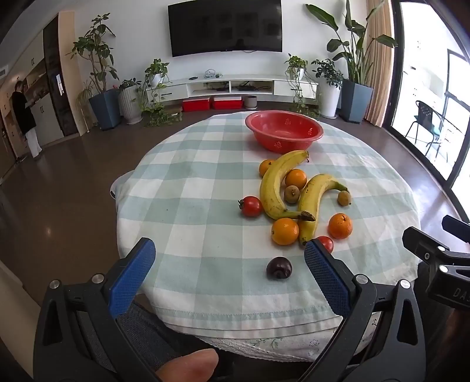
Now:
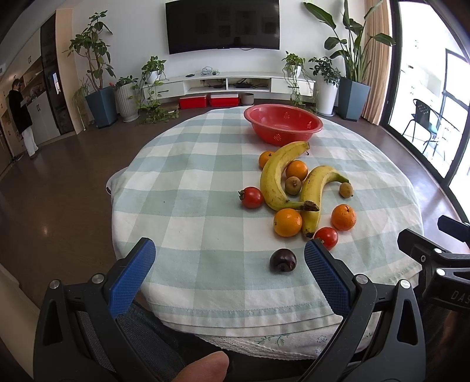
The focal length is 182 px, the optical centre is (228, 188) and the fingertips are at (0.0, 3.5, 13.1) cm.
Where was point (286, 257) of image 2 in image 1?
[282, 265]
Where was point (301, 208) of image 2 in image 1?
[298, 218]
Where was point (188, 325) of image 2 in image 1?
[188, 327]
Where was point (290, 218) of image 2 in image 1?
[287, 227]
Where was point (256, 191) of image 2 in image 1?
[255, 200]
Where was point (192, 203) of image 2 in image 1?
[194, 211]
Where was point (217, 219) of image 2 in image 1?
[218, 228]
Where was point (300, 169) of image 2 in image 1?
[299, 177]
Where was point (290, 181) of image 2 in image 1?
[288, 190]
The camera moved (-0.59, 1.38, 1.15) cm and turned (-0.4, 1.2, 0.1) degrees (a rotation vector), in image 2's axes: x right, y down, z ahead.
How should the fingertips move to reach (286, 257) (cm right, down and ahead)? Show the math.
Match in image 1: (282, 265)
Lens distortion: small
Corrected for the turn = (282, 265) rotated by (0.4, -1.2, -0.1) degrees = (278, 263)
Disparity in x = 278 - 286 = -8 px, too small to triangulate
Depth ≈ 20.5 cm
Right of the camera ≈ 7.1 cm
Down from the camera ≈ 8.5 cm
Offset = (right, down, depth) - fingertips = (7.1, 8.5, 20.5) - (0.0, 3.5, 13.1) = (7.1, 5.0, 7.4) cm
If I closed now, would that point be between the fingertips? no
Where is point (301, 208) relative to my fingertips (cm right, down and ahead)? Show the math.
Match in image 1: (298, 218)
Lens distortion: small
Corrected for the turn = (298, 218) rotated by (0.4, -1.2, -0.1) degrees = (294, 216)
Disparity in y = 216 - 208 = 8 px, too small to triangulate
Depth ≈ 24.9 cm
Right of the camera ≈ 10.6 cm
Down from the camera ≈ 3.0 cm
Offset = (right, down, depth) - fingertips = (10.6, 3.0, 24.9) - (0.0, 3.5, 13.1) = (10.6, -0.5, 11.8) cm
If I closed now, would that point be between the fingertips? no
